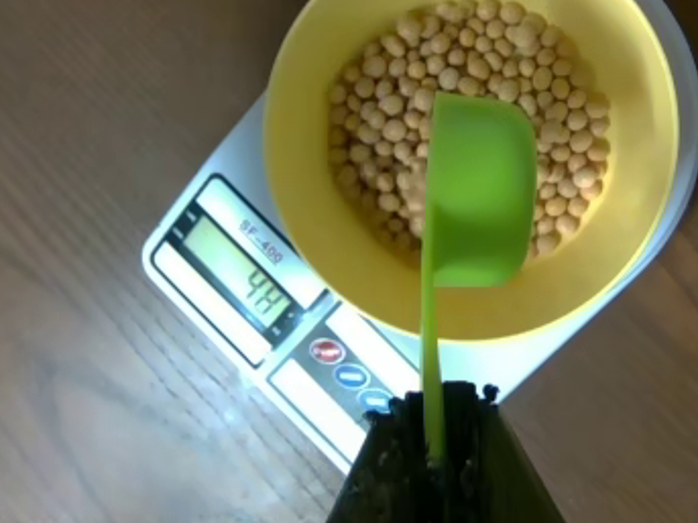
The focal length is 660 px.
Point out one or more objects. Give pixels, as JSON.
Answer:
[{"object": "green scoop", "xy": [479, 198]}]

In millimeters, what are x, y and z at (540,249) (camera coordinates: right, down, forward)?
(65, -4, 219)

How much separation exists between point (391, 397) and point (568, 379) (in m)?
0.074

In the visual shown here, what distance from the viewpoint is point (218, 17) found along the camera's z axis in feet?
0.942

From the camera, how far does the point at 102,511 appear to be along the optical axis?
0.348 m

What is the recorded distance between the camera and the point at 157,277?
0.299 meters

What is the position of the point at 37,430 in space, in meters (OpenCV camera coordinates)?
(-0.154, 0.084, 0.351)

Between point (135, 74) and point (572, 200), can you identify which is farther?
point (135, 74)

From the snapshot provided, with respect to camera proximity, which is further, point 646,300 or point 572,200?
point 646,300

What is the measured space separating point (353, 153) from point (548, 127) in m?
0.066

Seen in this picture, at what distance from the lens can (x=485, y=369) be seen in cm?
25.7

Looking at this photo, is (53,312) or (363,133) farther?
(53,312)

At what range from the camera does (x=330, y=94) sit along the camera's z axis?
0.727 feet

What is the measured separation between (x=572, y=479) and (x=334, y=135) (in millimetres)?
177

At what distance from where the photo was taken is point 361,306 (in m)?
0.202

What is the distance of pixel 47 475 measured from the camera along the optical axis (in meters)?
0.354

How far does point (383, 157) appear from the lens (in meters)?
0.222

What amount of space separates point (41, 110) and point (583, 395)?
275mm
